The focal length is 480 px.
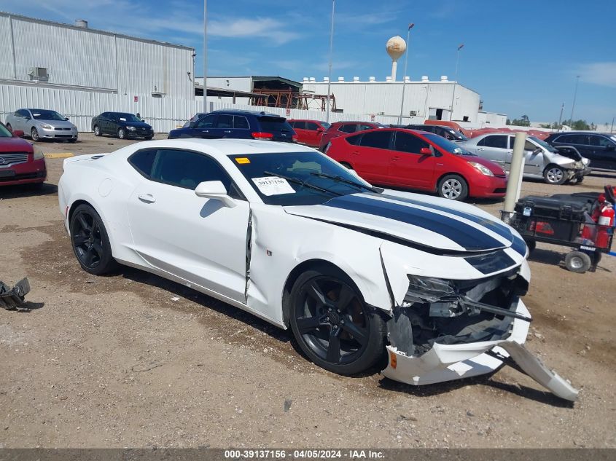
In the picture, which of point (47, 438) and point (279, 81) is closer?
point (47, 438)

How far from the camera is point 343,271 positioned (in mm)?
3158

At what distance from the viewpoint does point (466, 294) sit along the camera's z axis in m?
3.19

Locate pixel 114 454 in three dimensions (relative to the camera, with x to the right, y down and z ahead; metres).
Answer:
(-1.04, 1.21, 2.59)

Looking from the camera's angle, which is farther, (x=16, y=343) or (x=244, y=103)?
(x=244, y=103)

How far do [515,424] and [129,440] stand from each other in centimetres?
229

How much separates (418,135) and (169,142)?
7990mm

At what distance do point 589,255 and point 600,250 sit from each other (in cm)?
14

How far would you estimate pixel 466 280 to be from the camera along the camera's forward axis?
9.99 feet

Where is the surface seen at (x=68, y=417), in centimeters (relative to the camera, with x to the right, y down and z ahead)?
(-144, 112, 289)

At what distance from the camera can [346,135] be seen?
12.6 m

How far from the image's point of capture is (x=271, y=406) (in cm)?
306

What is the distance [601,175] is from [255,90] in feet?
125

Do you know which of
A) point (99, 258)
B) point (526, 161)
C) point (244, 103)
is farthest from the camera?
point (244, 103)

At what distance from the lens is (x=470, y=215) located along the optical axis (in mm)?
4020

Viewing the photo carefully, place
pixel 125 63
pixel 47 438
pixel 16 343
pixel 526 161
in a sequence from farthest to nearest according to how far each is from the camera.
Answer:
1. pixel 125 63
2. pixel 526 161
3. pixel 16 343
4. pixel 47 438

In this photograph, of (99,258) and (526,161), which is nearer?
(99,258)

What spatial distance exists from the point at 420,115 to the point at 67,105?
3912 centimetres

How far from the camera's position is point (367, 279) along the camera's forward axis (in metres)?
3.06

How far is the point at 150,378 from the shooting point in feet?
10.9

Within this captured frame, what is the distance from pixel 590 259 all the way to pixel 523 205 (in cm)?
106

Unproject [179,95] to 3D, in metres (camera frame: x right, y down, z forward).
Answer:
(-11.21, -11.78, 42.12)

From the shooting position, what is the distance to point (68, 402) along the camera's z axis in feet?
9.96
